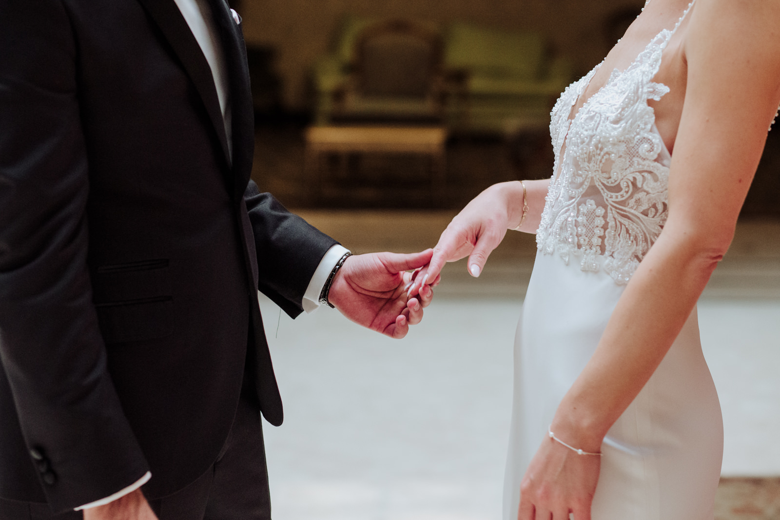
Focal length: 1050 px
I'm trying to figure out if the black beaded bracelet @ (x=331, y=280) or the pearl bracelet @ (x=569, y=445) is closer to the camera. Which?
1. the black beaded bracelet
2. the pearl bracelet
2

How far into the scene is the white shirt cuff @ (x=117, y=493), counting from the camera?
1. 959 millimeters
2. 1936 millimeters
1

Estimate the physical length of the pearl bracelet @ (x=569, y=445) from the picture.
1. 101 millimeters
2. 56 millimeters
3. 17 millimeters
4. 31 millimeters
2

